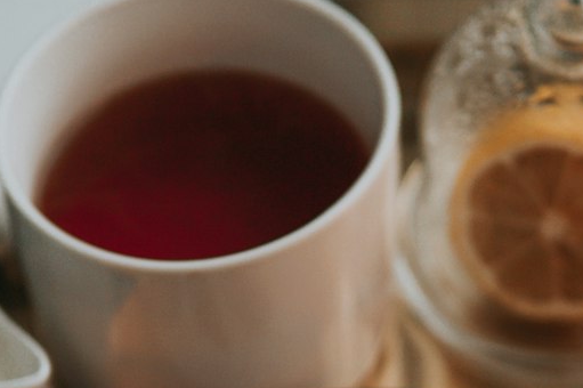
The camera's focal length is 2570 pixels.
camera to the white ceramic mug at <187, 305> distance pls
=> About 62 cm.
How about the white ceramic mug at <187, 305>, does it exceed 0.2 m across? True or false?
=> False.
